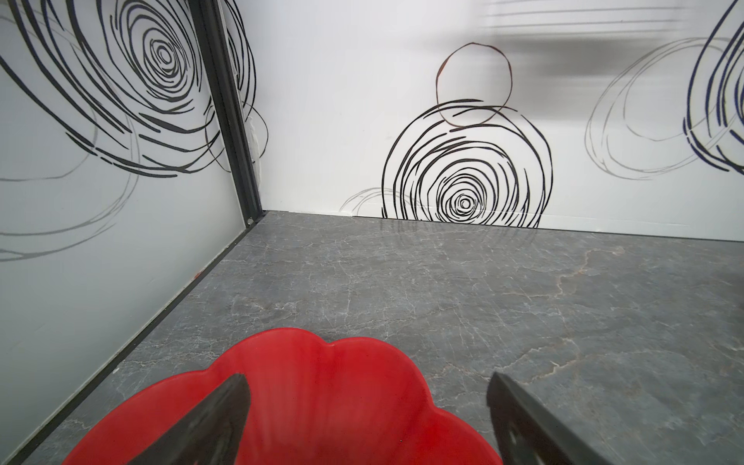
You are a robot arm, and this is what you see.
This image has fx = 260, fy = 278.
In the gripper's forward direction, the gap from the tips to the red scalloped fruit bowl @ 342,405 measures 0.066 m.
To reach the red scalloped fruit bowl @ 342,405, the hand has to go left.
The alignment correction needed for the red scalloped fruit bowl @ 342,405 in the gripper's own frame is 0.020 m left and 0.115 m down.
